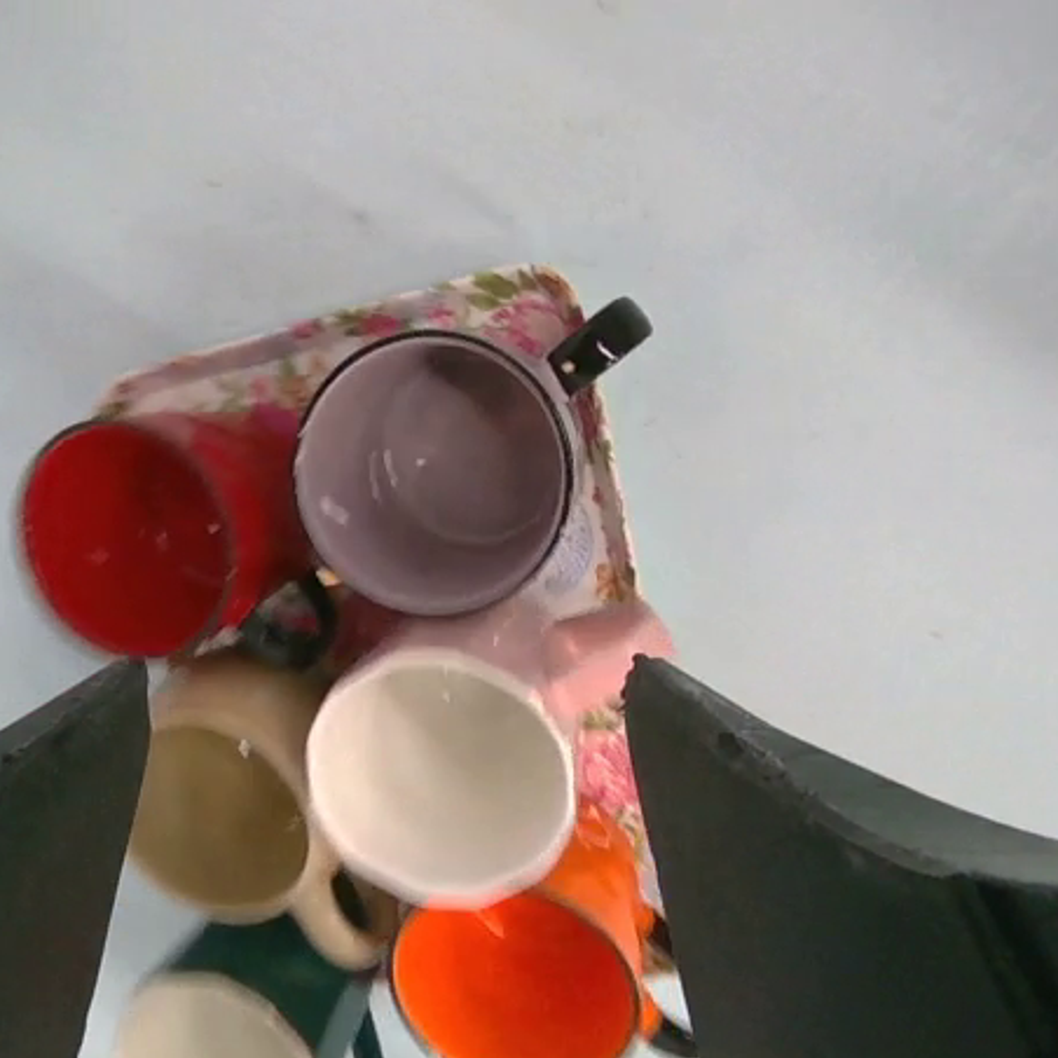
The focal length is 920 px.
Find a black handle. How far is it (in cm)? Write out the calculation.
Position in the image: (616, 328)
Edges: (557, 376), (640, 311)
Apparent size = √((640 − 557)² + (376 − 311)²) = 105 px
Actual size ≈ 3.1 cm
Distance from the camera = focal length × actual size ÷ apparent size = 920 × 3.1 ÷ 105 = 27.2 cm
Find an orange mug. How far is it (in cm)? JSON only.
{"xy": [518, 988], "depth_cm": 35.5}
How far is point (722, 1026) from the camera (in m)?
0.106
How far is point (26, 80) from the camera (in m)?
0.383
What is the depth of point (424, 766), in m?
0.295
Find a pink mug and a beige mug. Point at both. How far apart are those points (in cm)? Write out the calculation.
Pink mug: pixel (441, 750), depth ≈ 29.2 cm
Beige mug: pixel (228, 841), depth ≈ 36.3 cm
Offset across the image ≈ 9.6 cm
Depth offset = 36.3 − 29.2 = 7.1 cm
Distance = √(offset across the image² + depth offset²) = √(9.6² + 7.1²) = 11.9 cm
